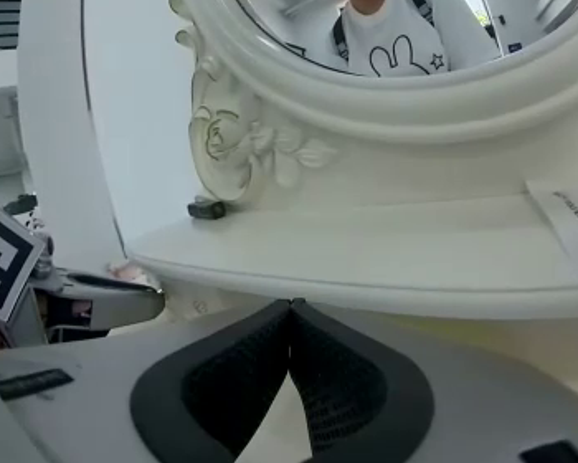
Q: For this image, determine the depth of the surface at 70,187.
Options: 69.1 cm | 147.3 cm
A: 69.1 cm
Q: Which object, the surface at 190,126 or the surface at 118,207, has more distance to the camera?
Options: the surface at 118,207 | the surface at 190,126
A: the surface at 118,207
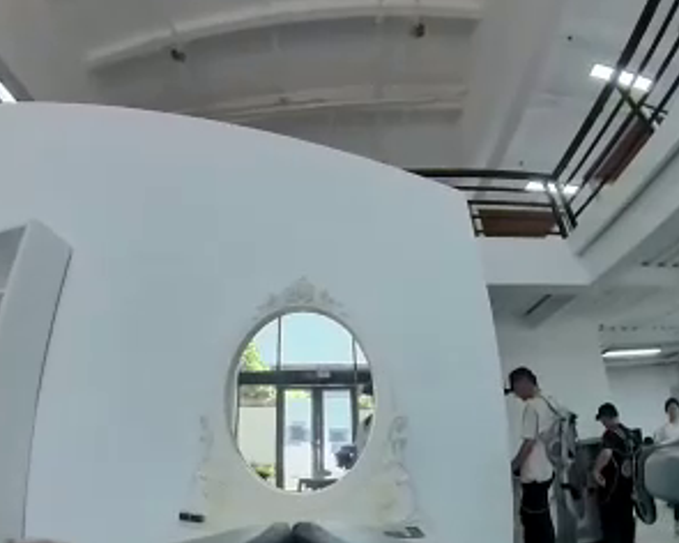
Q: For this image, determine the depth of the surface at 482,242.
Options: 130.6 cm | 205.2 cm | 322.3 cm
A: 322.3 cm
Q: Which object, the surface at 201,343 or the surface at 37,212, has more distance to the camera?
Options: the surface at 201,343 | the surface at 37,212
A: the surface at 37,212
